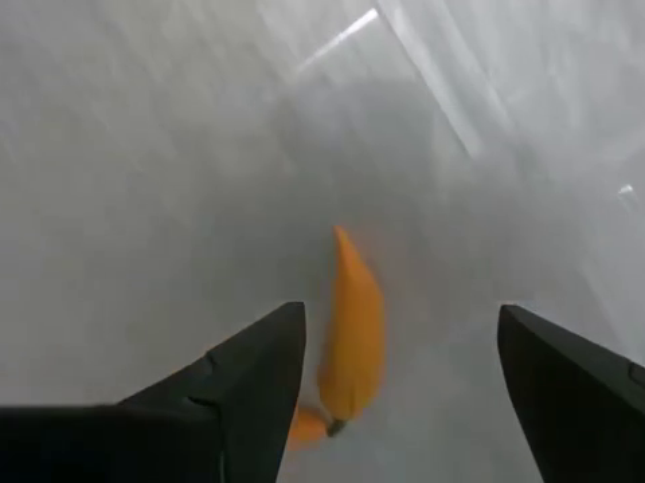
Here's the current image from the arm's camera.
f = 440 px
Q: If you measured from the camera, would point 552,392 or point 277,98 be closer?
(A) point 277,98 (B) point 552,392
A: B
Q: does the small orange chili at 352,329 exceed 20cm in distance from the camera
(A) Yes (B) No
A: B
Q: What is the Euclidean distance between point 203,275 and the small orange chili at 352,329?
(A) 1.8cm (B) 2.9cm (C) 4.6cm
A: C
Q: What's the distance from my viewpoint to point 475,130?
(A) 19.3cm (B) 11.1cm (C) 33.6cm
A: B
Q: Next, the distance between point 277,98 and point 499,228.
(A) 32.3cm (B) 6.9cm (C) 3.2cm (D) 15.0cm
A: B
